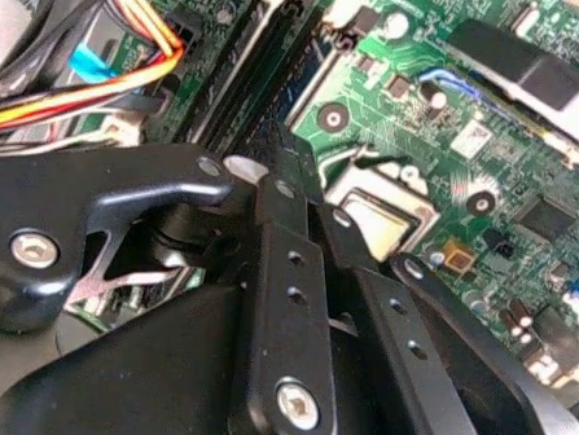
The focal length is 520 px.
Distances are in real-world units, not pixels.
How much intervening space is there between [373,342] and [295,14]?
109 millimetres

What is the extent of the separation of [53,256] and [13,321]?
0.034ft

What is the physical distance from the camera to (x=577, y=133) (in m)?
0.13

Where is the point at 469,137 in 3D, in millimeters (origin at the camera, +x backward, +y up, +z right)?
(-204, 31, 69)

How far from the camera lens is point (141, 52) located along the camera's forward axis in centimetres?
17.4

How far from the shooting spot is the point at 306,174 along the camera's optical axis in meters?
0.15

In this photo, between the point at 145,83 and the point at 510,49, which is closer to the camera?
the point at 510,49

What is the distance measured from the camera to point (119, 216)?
95 millimetres

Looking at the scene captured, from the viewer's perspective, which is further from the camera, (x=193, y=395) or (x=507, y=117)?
(x=507, y=117)

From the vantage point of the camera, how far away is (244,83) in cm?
17.3

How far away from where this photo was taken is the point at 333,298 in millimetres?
110

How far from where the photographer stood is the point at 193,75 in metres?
0.18

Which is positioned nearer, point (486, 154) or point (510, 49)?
point (510, 49)

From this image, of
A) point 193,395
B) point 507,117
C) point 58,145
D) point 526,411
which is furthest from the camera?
point 507,117

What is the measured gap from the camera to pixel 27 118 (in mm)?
130

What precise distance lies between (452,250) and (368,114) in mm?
72

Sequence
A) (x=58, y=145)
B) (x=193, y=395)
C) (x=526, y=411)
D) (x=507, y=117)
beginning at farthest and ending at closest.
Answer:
(x=507, y=117), (x=58, y=145), (x=526, y=411), (x=193, y=395)

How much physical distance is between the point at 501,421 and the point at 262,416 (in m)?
0.06

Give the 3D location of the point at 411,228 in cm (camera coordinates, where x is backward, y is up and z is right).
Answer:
(-21.8, -0.4, 5.0)

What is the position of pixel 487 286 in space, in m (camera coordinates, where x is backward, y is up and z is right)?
(-0.246, -0.032, 0.090)

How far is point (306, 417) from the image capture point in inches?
2.61

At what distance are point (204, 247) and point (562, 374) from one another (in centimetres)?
22.6
